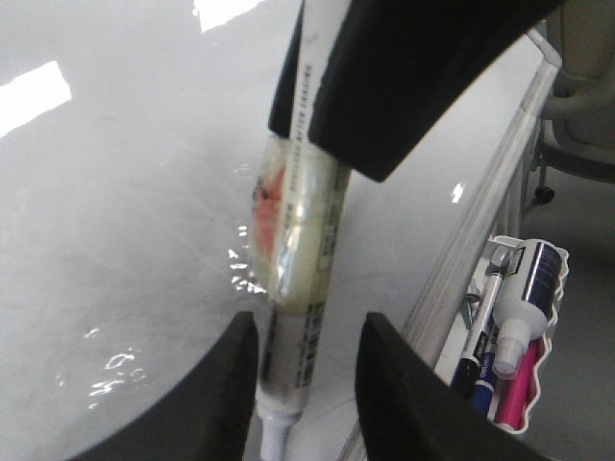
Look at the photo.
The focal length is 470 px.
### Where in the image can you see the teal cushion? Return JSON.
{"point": null}

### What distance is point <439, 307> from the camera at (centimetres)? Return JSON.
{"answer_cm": 23.9}

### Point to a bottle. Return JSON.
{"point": [528, 289]}

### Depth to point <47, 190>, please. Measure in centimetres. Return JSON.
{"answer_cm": 16.3}

